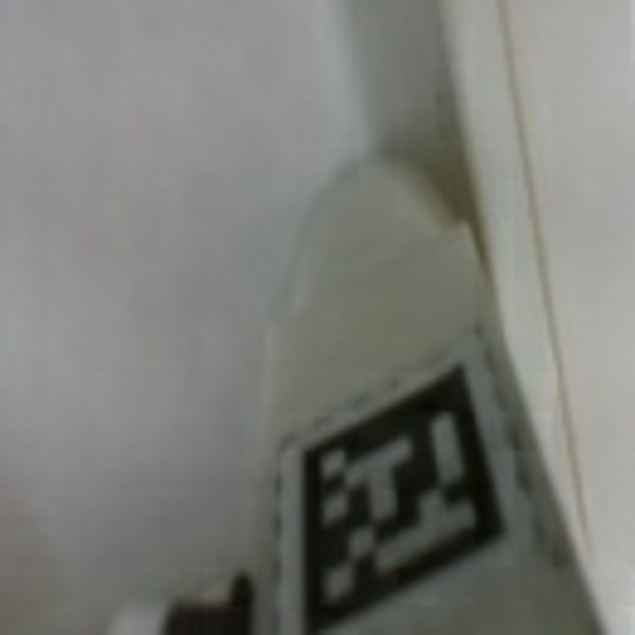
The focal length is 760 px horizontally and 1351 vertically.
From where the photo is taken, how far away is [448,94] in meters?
0.133

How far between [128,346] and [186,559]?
2.7 cm

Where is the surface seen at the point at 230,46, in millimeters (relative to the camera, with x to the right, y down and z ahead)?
(-15, -26, 132)

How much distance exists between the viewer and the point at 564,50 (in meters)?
0.106

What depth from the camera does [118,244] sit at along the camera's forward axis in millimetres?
140

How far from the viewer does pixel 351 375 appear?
0.312 feet

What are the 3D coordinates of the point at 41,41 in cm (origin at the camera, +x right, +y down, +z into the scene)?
(-4.6, -2.6, 13.3)

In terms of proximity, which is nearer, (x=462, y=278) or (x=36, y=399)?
(x=462, y=278)

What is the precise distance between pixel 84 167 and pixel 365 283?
56 mm

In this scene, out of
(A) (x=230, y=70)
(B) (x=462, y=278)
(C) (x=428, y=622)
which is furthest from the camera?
(A) (x=230, y=70)

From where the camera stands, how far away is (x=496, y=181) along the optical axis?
4.33 inches

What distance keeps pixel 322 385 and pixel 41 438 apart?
7.3cm

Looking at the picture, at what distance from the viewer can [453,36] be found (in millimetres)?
107

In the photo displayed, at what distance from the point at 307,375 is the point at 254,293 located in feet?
0.147

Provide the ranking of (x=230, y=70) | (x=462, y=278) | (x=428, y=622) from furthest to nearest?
(x=230, y=70)
(x=462, y=278)
(x=428, y=622)

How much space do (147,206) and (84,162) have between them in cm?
1.1

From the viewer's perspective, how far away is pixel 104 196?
5.44 inches

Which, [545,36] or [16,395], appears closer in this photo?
[545,36]

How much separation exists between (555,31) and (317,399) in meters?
0.046

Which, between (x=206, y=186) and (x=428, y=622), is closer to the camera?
(x=428, y=622)

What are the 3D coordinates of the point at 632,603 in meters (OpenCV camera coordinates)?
(0.053, 0.027, 0.125)

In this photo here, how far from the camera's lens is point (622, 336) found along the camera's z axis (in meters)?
0.115

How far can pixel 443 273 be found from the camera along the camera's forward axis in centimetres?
10.0
